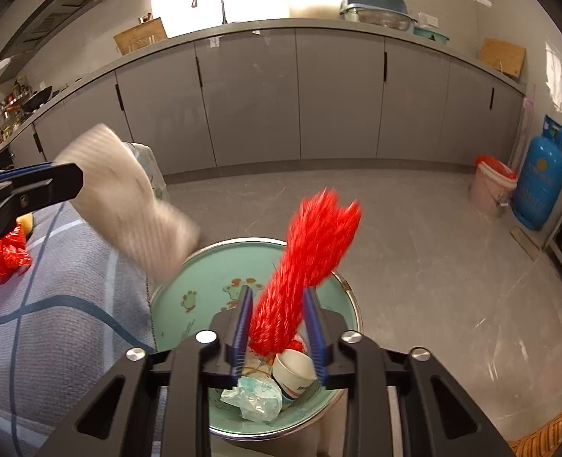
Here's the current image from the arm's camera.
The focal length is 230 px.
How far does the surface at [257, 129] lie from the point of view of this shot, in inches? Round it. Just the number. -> 40
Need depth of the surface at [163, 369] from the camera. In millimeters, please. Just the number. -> 59
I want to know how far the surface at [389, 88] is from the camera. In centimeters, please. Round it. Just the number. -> 87
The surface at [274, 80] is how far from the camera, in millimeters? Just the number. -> 866
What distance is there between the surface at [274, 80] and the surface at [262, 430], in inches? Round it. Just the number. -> 43
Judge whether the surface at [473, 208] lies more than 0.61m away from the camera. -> yep
